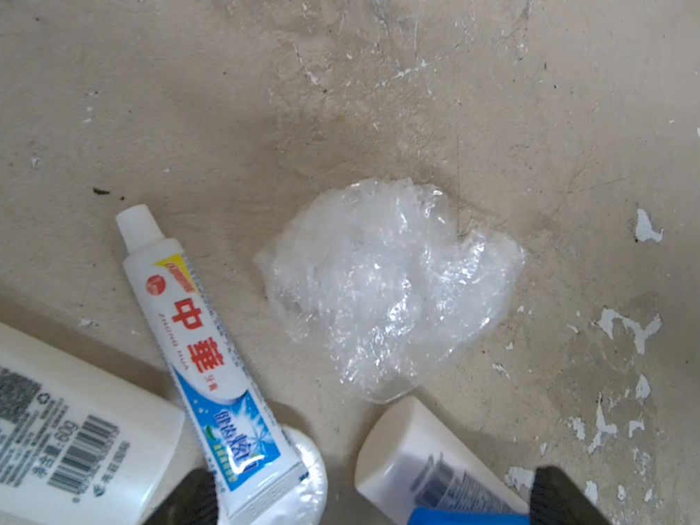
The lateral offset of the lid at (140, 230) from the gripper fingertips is 82mm left.
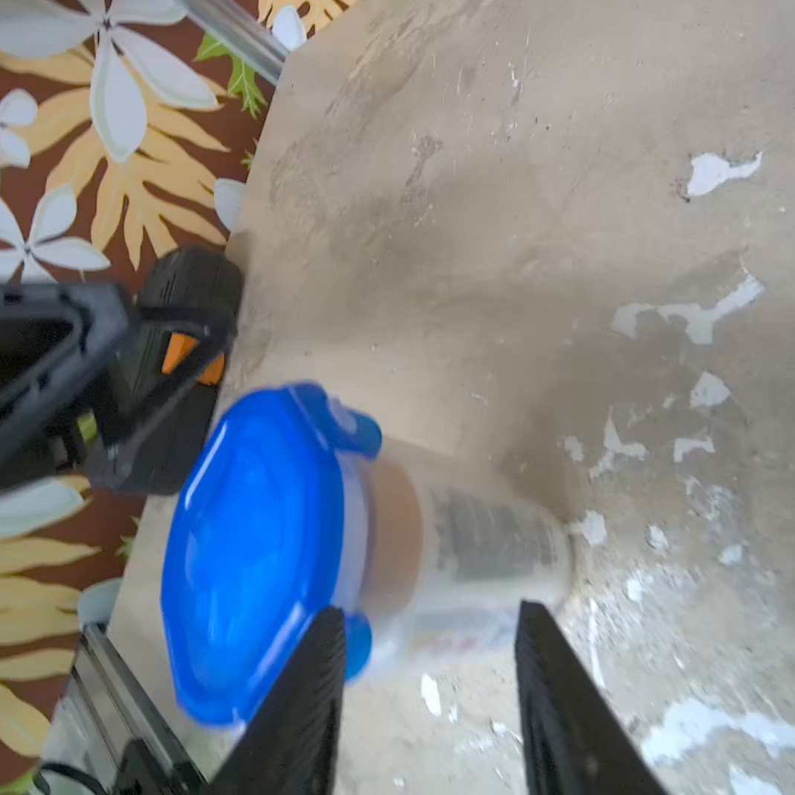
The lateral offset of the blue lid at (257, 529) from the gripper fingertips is 48mm left.
